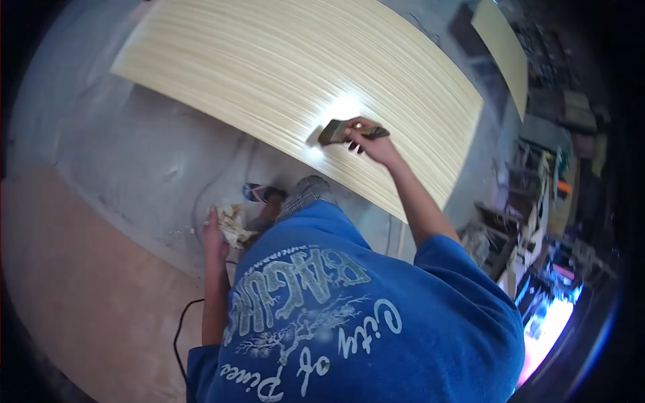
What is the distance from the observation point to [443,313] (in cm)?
15.6

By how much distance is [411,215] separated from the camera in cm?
38.4

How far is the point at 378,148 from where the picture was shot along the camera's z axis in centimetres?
40.8

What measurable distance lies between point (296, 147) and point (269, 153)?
0.73 meters

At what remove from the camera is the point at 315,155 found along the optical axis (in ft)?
2.09

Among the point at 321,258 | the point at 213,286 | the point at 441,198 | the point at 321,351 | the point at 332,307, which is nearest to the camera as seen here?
the point at 321,351

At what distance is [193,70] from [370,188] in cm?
74.3

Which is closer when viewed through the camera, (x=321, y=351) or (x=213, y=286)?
(x=321, y=351)

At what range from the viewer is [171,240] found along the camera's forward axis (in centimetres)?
120.8

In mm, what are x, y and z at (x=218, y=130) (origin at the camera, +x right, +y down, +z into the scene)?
(-659, -513, 1258)

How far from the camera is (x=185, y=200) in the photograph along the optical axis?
1243 mm

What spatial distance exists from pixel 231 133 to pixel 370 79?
101.2cm

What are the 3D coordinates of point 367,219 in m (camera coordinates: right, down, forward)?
(0.410, 0.112, 1.538)

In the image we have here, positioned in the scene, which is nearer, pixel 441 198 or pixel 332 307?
pixel 332 307

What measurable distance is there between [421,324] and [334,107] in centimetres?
61.9

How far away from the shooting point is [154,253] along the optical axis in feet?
3.88

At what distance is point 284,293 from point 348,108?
0.58 metres

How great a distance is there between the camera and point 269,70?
0.54 meters

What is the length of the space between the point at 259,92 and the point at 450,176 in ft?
2.67

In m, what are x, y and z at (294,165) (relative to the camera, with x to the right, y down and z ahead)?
(-0.128, -0.249, 1.309)

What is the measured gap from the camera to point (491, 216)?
5.456 ft

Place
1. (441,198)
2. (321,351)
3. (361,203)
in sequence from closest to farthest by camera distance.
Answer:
(321,351) → (441,198) → (361,203)
